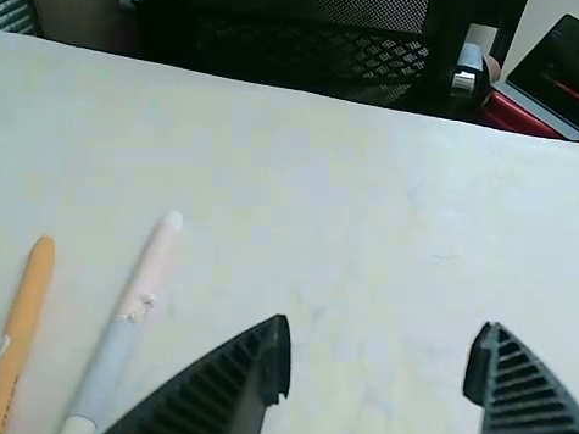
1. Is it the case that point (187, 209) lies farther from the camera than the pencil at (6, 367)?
yes
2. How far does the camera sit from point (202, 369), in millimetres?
110
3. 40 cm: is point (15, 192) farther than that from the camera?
no
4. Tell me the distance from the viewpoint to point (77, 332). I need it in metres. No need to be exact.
0.25
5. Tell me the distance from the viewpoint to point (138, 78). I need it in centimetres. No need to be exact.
41
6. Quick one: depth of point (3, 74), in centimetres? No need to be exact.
40
